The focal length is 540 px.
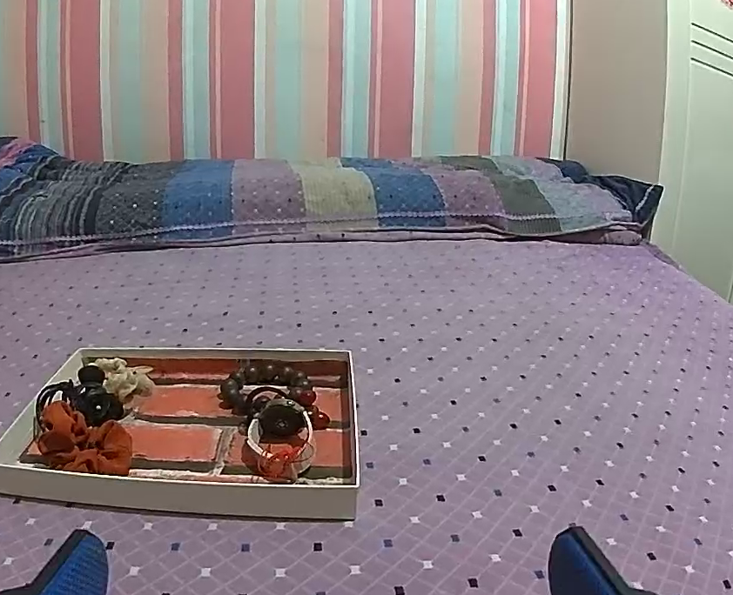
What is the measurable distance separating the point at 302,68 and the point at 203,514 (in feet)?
5.37

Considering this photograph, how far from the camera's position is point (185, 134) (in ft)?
5.67

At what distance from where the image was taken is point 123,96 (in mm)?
1645

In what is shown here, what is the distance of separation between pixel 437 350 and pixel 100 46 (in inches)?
64.43

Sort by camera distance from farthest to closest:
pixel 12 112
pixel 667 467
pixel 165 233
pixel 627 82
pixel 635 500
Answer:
pixel 12 112, pixel 627 82, pixel 165 233, pixel 667 467, pixel 635 500

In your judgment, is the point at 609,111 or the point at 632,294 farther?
the point at 609,111

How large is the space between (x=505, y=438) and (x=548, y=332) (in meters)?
0.30

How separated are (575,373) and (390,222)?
2.255 ft

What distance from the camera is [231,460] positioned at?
0.46 m

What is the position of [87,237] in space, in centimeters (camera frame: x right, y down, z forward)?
(-64.0, -16.1, 113.1)

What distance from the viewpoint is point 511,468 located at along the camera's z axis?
0.47 meters

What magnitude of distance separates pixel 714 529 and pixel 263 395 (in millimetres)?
476

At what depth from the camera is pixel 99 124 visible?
1662mm

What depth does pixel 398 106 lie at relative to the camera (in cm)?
180.2

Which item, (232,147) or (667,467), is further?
(232,147)

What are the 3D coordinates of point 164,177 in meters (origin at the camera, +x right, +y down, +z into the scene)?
(-0.534, -0.338, 1.366)

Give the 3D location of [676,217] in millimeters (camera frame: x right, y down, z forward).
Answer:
(912, -269, 1391)

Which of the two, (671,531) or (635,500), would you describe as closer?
(671,531)

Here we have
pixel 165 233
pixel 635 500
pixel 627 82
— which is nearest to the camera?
pixel 635 500

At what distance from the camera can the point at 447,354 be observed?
2.276ft

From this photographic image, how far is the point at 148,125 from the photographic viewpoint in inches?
66.72

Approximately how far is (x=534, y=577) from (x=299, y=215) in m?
1.00

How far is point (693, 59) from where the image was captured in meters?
1.24
